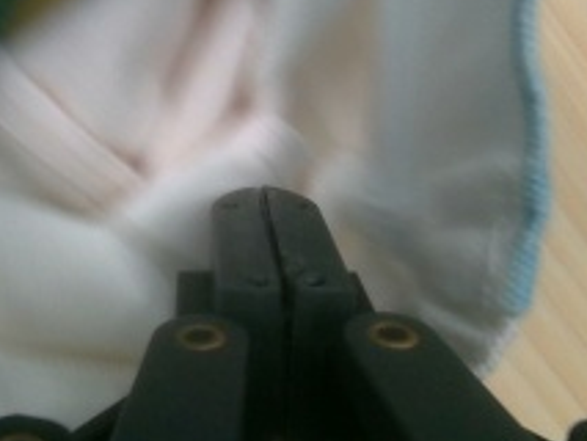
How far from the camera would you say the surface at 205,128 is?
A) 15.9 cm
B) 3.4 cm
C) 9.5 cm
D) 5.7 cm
A)
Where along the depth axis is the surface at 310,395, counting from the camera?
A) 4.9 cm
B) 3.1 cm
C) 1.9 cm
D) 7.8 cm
D)
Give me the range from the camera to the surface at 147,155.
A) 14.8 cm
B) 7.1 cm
A)
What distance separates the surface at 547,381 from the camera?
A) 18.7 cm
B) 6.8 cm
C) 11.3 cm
A)
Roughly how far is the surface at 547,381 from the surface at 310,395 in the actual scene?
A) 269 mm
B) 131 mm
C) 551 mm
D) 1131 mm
B)
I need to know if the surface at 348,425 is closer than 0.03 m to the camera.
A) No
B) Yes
A)
